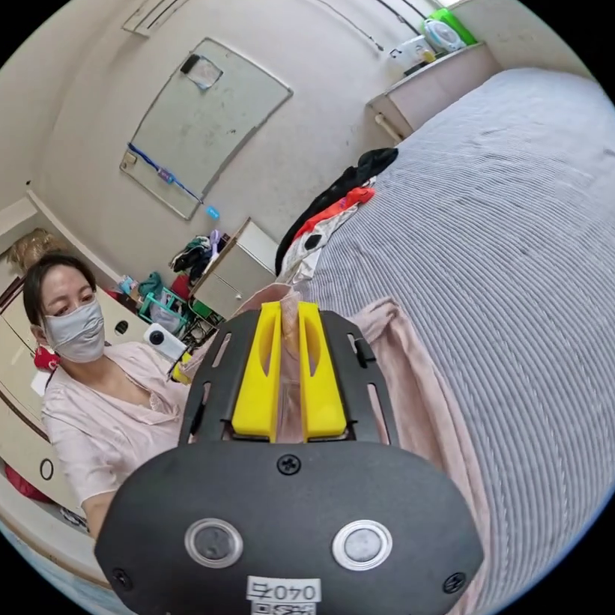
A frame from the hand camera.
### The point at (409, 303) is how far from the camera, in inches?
12.6 inches or so.

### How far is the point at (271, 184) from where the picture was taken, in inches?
About 54.6 inches from the camera.

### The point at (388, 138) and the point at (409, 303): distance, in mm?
Best guess: 1526 millimetres.

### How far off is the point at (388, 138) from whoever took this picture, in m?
About 1.156 metres.

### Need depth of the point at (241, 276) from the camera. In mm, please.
1305 millimetres or so.

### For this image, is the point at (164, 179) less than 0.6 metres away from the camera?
no

